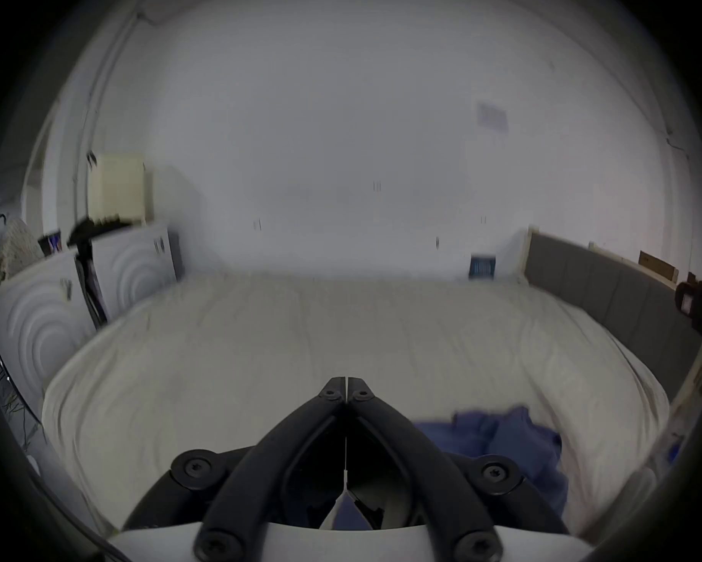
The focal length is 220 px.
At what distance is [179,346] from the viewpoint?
465 mm

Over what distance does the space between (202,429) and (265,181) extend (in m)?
1.100

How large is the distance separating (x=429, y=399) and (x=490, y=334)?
1.112 ft

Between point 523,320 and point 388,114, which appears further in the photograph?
point 388,114

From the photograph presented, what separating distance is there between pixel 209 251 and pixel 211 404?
3.615 feet

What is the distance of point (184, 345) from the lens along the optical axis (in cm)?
47.3

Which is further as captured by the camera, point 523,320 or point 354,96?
point 354,96

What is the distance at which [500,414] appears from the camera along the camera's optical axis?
0.308 metres

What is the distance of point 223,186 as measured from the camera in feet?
3.344

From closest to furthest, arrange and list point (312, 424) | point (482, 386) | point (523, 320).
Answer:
point (312, 424), point (482, 386), point (523, 320)

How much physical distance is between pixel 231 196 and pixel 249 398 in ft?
3.556

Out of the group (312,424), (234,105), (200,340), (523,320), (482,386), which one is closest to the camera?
(312,424)

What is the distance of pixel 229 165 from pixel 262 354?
3.485 feet

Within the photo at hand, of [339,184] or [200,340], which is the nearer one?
[200,340]

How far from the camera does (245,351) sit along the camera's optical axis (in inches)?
19.27

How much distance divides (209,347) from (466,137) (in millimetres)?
1437

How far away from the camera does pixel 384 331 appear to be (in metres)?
0.601

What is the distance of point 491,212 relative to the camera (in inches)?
40.48

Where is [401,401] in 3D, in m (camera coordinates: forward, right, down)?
(0.372, 0.098, 0.231)

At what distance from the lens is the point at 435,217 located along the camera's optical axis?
1.059m

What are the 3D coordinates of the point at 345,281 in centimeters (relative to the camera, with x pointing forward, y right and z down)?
(98.5, -2.4, 0.0)

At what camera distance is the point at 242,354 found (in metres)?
0.476

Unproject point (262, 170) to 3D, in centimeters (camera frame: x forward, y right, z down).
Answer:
(99.3, -46.3, -58.1)
